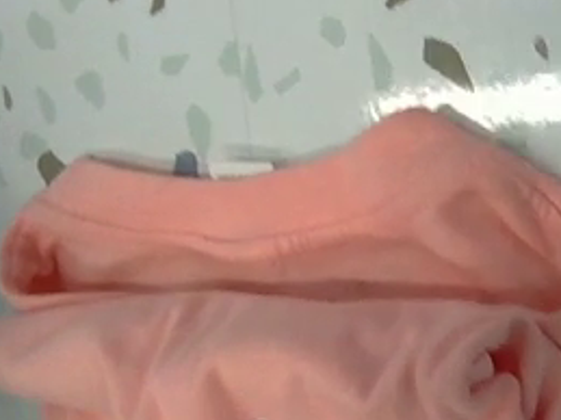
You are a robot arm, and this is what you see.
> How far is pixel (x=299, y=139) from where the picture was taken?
10.0 inches
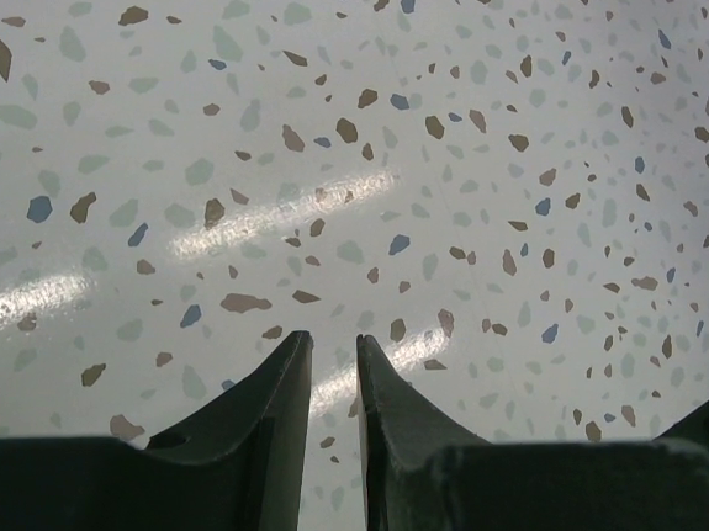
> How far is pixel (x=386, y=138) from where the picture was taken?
13.7 inches
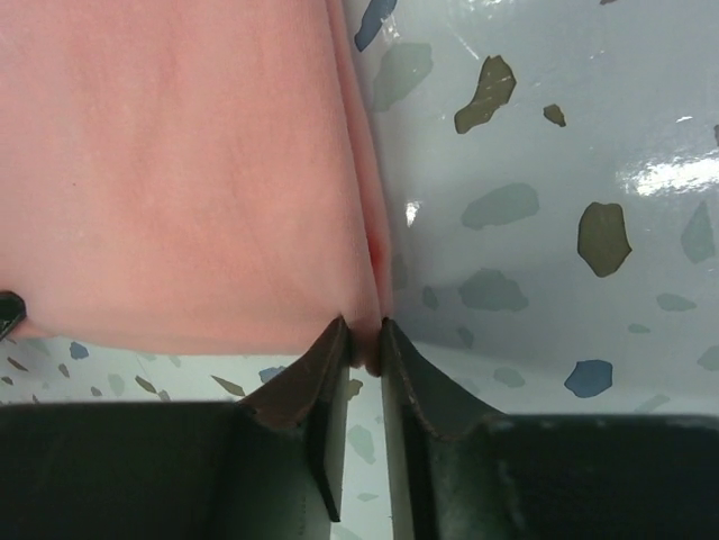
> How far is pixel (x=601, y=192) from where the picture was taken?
4.3 inches
